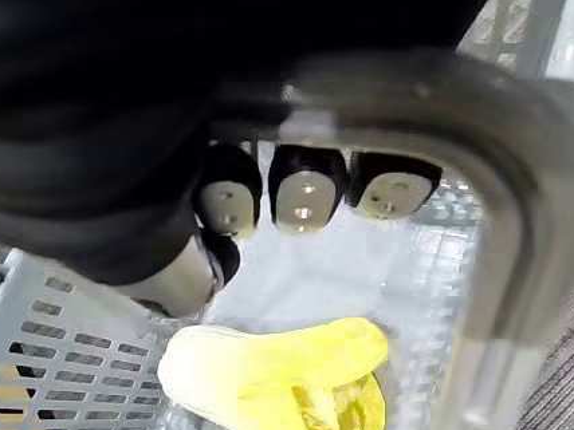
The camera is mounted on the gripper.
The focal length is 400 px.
depth order the point at x=467, y=407 vs the point at x=35, y=406 - farther - The point at x=35, y=406.
range the point at x=419, y=225 to the point at x=35, y=406 - 12.9in.
the point at x=526, y=243 camera depth - 2.6in.
the point at x=209, y=215 depth value - 3.6in.
the point at x=419, y=225 z-depth - 14.3in.
